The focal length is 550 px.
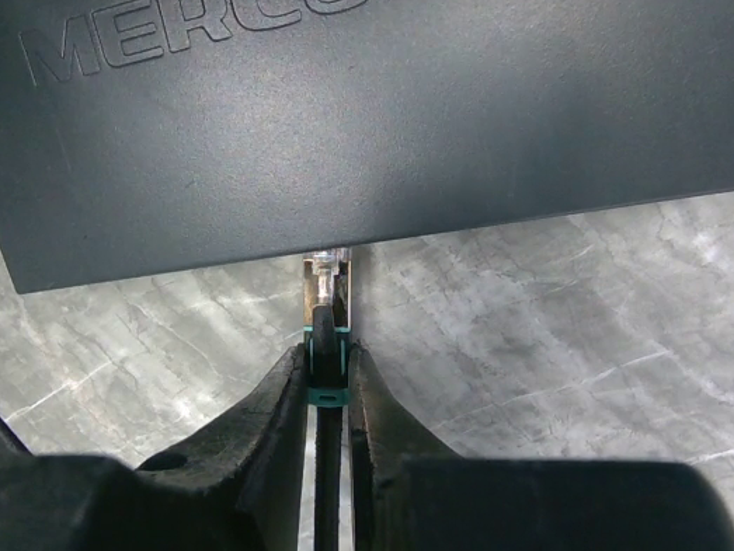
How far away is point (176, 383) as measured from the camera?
16.4cm

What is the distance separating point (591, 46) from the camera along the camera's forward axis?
96mm

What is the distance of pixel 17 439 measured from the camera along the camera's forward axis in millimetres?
183

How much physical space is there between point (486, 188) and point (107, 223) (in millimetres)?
80

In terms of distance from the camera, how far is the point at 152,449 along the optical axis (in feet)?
0.567

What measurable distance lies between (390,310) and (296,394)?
0.041 metres

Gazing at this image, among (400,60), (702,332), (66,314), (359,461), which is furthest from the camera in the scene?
(66,314)

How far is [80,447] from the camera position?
7.01 inches

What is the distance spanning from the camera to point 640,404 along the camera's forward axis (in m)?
0.140

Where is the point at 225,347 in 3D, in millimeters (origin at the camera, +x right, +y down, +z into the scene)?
(-41, 21, 157)

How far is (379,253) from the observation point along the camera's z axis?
0.140m

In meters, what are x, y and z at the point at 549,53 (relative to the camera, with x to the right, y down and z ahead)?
(0.032, -0.039, 0.098)

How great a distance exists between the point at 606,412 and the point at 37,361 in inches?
6.67

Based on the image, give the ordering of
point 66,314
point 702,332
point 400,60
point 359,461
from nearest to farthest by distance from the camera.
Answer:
point 359,461 < point 400,60 < point 702,332 < point 66,314

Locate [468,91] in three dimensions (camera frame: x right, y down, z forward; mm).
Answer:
(18, -33, 102)

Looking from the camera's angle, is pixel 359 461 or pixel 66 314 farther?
pixel 66 314

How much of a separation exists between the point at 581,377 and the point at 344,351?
0.199 feet

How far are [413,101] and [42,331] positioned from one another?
0.136 metres

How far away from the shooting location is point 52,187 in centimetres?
11.5

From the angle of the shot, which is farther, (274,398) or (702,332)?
(702,332)

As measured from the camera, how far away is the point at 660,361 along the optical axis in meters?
0.136

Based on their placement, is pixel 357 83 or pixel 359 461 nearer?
pixel 359 461

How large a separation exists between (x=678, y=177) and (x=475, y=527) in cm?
9.0
